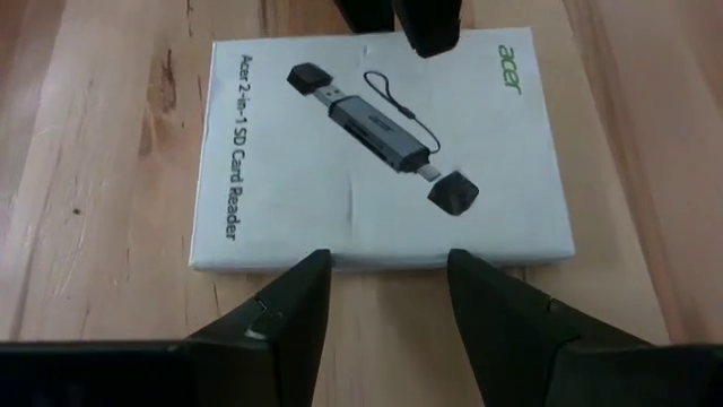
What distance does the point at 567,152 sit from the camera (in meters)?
0.120

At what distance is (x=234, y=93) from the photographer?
0.388 feet

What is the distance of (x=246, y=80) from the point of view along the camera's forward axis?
11.9 centimetres

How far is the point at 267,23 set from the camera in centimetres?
14.1

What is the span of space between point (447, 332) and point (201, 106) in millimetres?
113

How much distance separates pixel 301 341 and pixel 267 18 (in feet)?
0.407

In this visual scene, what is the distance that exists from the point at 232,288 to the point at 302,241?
0.095 feet

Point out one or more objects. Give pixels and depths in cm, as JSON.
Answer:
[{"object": "white card-reader box", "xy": [379, 153], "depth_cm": 10.9}]

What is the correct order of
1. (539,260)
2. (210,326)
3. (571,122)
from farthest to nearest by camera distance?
(571,122) → (539,260) → (210,326)

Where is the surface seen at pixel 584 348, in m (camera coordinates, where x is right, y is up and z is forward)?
(0.032, -0.021, 0.053)

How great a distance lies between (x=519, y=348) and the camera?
0.220 ft

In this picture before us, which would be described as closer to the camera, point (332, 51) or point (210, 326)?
point (210, 326)

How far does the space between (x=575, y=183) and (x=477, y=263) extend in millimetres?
51

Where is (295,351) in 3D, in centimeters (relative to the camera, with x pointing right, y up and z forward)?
(-1.3, -2.8, 7.1)

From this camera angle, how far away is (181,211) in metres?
0.120

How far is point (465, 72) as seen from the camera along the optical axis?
4.54 inches

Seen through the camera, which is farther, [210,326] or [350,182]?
[350,182]

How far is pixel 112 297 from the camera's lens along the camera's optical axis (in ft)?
0.370
